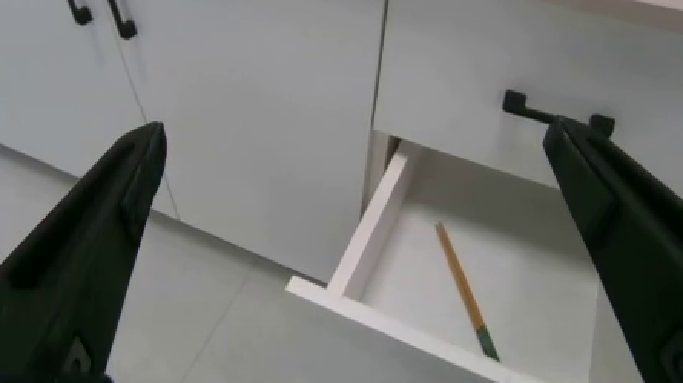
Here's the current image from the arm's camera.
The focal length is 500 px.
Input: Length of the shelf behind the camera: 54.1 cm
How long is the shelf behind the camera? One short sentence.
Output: The shelf behind the camera is 54.1 cm long.
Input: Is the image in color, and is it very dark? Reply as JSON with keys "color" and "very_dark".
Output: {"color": true, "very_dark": false}
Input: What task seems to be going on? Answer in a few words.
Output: Opening or closing a drawer, or handling the stick inside
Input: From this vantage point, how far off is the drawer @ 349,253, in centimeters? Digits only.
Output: 55.5
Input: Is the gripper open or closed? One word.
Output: Open
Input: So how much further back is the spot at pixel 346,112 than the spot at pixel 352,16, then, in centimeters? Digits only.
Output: 9.9
